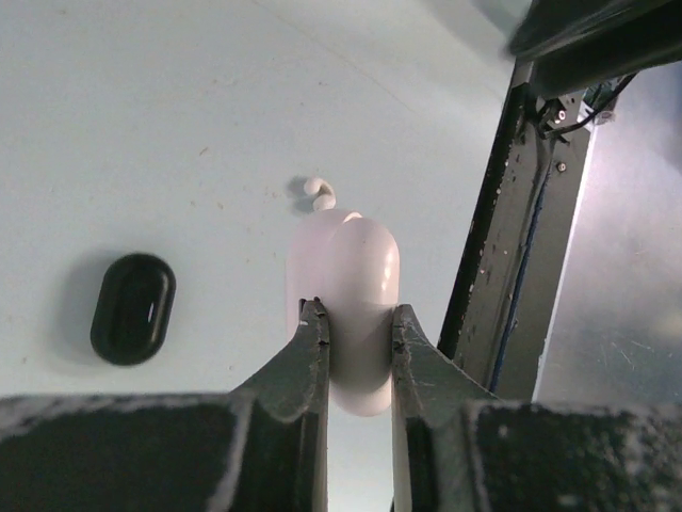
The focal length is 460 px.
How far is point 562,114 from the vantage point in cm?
48.1

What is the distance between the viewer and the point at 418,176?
404 mm

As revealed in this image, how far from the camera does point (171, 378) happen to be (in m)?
0.300

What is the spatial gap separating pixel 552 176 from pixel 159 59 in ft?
1.296

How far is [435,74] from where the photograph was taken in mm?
418

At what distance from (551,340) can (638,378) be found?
189mm

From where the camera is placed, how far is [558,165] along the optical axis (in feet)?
1.607

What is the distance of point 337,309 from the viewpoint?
13.3 cm

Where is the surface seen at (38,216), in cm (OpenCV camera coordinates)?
(-17.1, -2.3, 27.1)

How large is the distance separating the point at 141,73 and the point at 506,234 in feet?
1.131

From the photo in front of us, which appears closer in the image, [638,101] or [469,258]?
[469,258]

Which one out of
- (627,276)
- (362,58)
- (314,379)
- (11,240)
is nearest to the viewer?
(314,379)

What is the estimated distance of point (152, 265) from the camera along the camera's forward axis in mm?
280

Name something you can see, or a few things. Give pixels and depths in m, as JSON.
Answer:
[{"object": "white case", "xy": [344, 309], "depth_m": 0.133}, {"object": "black case", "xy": [133, 307], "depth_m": 0.271}, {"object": "bud", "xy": [319, 192], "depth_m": 0.357}]

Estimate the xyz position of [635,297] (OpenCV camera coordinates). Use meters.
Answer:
(0.380, 0.053, 0.563)

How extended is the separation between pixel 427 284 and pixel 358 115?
0.156 m

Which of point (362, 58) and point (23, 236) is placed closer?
point (23, 236)

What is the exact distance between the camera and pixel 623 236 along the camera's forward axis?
55.3 centimetres
